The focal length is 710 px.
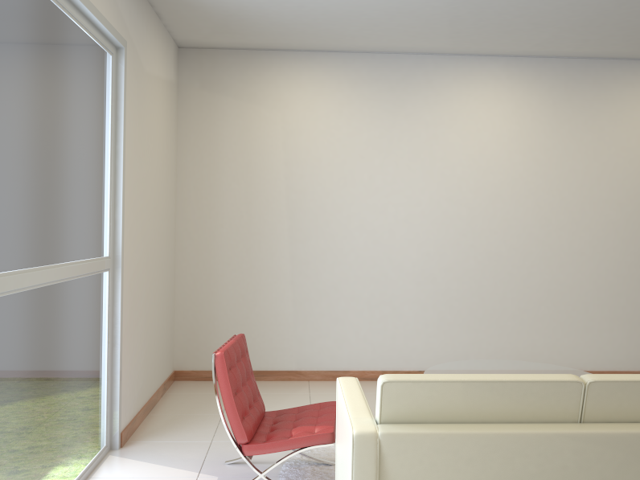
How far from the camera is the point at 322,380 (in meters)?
6.90

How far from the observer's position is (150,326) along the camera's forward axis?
573cm

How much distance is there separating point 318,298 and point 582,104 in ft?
10.6

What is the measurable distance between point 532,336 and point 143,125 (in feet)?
13.8

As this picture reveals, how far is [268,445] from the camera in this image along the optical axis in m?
3.79

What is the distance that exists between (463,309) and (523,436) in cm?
437

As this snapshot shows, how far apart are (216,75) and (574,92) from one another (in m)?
3.51

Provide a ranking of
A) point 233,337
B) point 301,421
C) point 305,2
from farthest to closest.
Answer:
point 305,2 → point 233,337 → point 301,421

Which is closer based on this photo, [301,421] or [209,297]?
[301,421]

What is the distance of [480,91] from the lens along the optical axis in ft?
22.7

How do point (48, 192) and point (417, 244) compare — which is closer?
point (48, 192)

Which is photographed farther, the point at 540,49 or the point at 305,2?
the point at 540,49

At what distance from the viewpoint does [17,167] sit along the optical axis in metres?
3.11

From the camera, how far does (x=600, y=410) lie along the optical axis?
2717 mm

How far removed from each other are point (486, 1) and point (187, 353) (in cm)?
414

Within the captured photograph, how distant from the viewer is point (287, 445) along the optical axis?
3.78 metres

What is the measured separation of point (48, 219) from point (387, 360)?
163 inches

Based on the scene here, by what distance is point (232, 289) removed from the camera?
687cm

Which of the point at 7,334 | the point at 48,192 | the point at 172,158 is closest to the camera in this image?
the point at 7,334

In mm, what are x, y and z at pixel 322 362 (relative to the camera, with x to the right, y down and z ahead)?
(20, 1178, 6908)

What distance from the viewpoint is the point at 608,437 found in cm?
264

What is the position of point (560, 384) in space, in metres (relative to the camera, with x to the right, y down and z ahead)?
(0.90, 0.54, 2.68)

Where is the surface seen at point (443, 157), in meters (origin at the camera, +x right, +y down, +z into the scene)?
(1.21, -0.80, 6.91)
